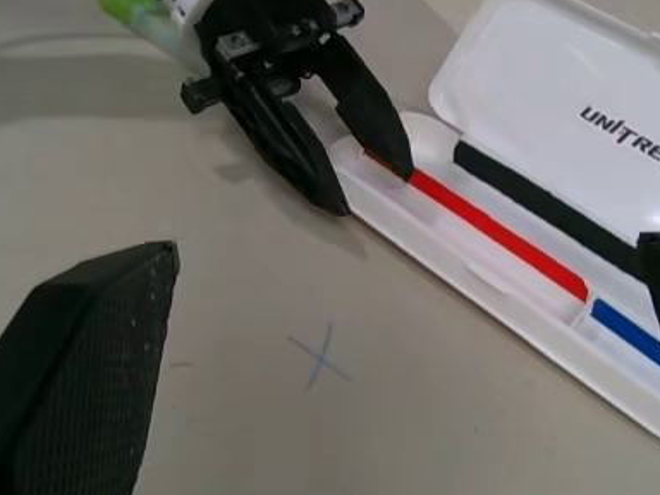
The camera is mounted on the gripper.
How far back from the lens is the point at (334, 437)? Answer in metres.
0.224 metres.
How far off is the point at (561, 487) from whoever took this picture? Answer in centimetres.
22.3 centimetres.
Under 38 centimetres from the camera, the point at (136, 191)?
Yes.
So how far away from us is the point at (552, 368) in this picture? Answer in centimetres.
26.7 centimetres.
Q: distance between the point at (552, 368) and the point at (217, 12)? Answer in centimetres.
20.4 centimetres.
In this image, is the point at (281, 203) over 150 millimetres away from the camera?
Yes.
